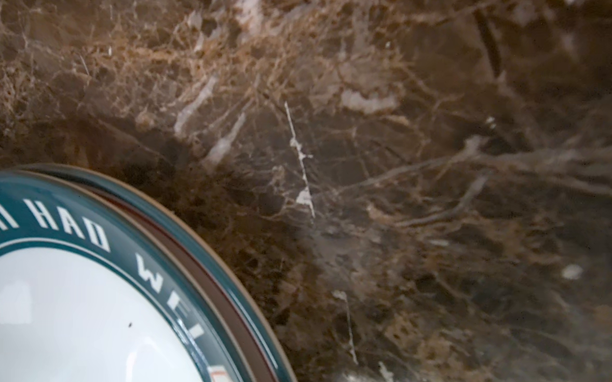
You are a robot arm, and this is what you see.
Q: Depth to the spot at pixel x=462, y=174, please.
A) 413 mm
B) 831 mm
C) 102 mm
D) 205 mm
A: C
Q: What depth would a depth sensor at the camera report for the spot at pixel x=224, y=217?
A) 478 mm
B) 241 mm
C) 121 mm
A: C
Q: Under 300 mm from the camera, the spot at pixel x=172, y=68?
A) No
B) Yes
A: B
